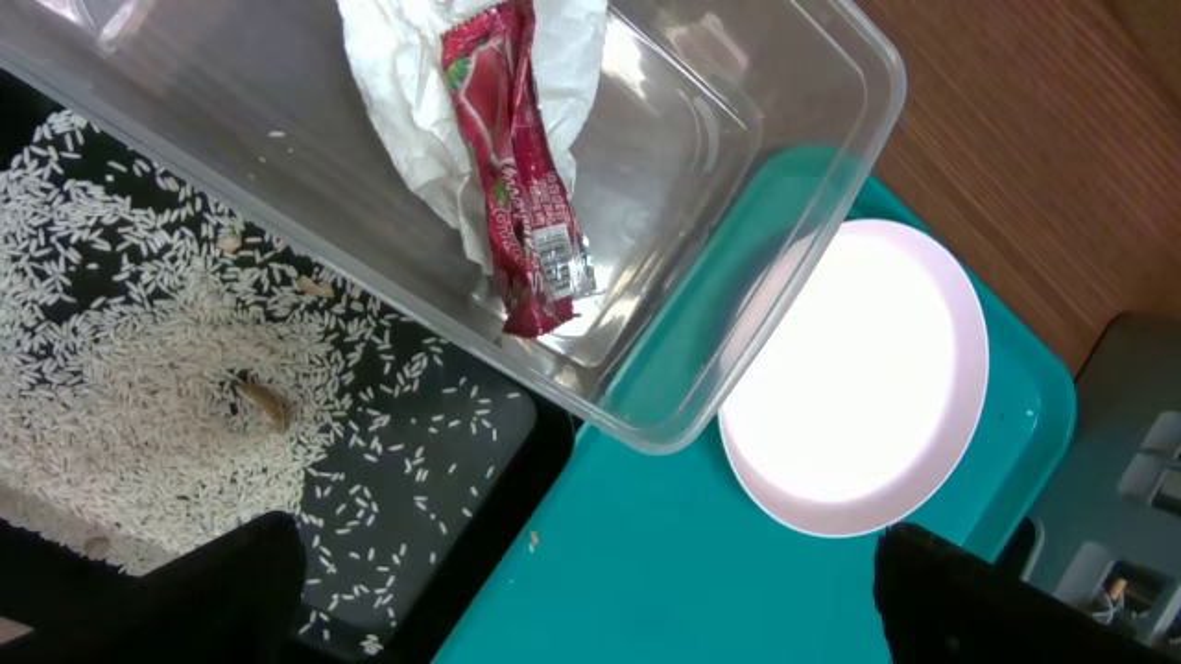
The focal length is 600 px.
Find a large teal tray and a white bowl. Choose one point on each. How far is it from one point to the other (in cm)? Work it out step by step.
Large teal tray: at (667, 578), depth: about 34.8 cm
White bowl: at (851, 408), depth: about 36.8 cm
Offset across the image: about 15.1 cm
Depth offset = 36.8 - 34.8 = 2.0 cm
Straight-line distance = sqrt(offset across the image^2 + depth offset^2) = sqrt(15.1^2 + 2.0^2) = 15.2 cm
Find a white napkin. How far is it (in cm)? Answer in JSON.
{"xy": [395, 28], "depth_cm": 23.8}
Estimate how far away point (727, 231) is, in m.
0.31
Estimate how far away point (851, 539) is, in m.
0.38
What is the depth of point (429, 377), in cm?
29.6
